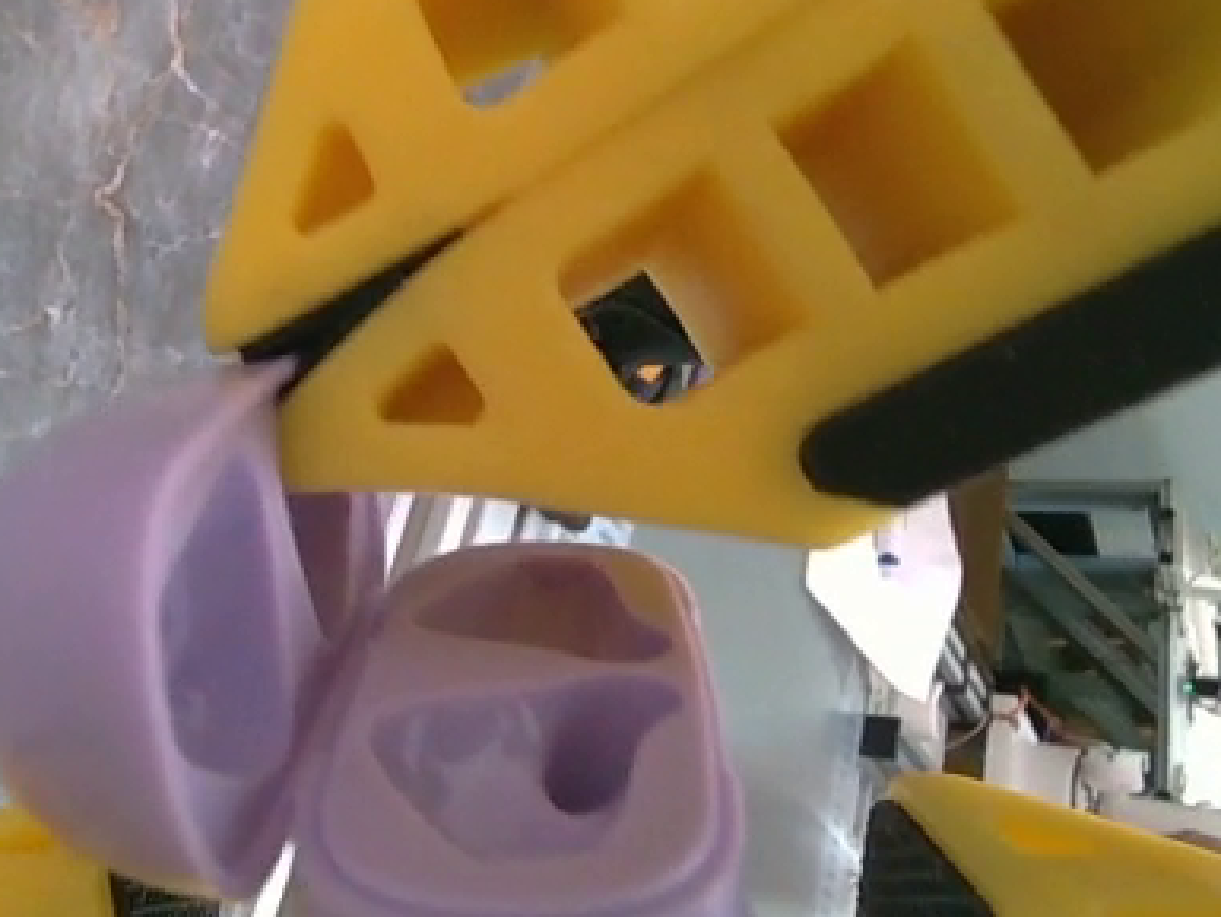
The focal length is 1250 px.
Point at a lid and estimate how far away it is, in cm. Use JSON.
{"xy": [160, 610], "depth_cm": 5.7}
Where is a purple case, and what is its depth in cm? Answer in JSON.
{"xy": [483, 747], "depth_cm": 6.8}
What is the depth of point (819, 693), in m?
0.784
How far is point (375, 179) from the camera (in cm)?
6.9
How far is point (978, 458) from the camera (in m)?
0.060
